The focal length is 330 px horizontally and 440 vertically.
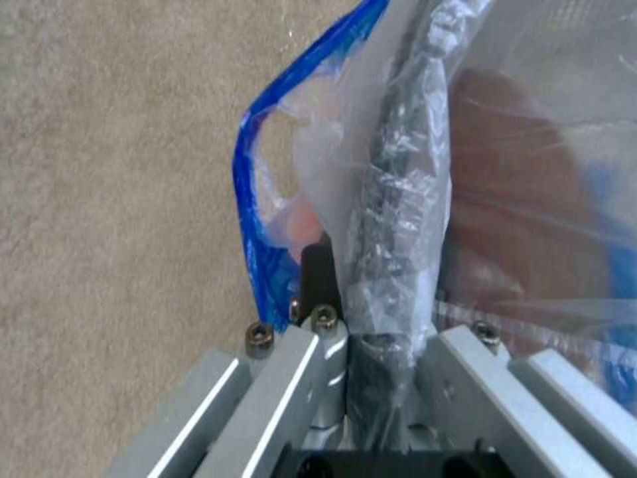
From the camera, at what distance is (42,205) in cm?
32.8

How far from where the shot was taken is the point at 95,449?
1.064 ft

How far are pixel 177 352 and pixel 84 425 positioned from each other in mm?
99

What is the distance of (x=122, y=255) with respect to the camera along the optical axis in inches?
13.62

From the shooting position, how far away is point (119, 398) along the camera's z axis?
33.4 centimetres

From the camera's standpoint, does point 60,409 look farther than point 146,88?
No

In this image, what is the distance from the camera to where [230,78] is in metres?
0.396

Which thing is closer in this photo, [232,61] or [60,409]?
[60,409]

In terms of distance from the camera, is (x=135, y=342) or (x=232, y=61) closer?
(x=135, y=342)

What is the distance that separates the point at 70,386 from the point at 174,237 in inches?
5.84

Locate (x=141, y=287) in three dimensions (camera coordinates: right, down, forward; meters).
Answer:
(-0.192, 0.042, 0.349)

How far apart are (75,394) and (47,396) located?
2.3 cm

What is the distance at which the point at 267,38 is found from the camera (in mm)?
414

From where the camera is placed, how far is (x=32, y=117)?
33.2 cm

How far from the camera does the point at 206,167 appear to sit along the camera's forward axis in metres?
0.379

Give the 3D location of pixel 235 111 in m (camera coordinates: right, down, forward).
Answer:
(-0.100, -0.113, 0.394)

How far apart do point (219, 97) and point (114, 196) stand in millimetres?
144

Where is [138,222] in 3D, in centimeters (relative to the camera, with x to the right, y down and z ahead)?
(-19.7, -1.1, 35.3)

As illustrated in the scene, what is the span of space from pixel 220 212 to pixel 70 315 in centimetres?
16.9

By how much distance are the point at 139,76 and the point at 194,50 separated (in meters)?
0.066

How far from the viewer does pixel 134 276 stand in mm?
348
